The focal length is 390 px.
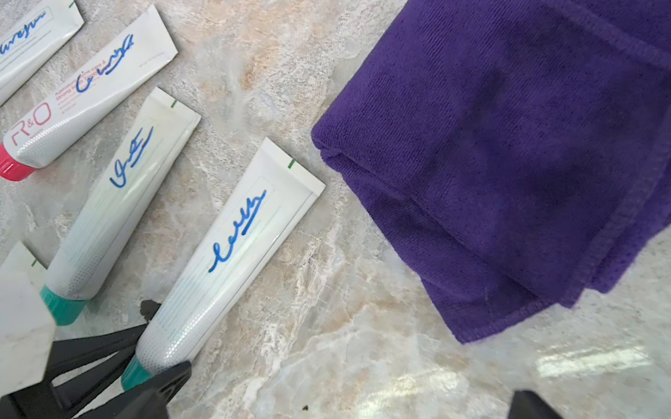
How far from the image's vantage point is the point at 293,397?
233mm

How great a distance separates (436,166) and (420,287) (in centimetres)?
6.3

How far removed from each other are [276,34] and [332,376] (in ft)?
0.66

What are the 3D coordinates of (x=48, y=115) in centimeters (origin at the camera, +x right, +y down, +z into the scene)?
(-21.0, -6.5, 29.0)

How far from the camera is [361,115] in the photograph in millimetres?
198

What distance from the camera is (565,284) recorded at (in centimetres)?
16.8

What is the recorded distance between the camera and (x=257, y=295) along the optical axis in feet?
0.80

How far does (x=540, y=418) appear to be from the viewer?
0.260 ft

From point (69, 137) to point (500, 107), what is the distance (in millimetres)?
304

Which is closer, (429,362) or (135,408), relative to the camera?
(135,408)

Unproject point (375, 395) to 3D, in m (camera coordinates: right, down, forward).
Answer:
(0.022, 0.094, 0.216)

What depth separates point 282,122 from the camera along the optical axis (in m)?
0.25

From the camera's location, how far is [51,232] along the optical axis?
0.31m

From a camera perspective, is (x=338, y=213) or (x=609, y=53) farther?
(x=338, y=213)

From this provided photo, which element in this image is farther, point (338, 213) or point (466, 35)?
point (338, 213)

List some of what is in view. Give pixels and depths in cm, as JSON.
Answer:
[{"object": "folded purple cloth", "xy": [533, 115], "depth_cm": 17.4}]

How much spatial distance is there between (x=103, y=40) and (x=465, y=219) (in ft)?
0.99

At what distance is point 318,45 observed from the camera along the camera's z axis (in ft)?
0.79
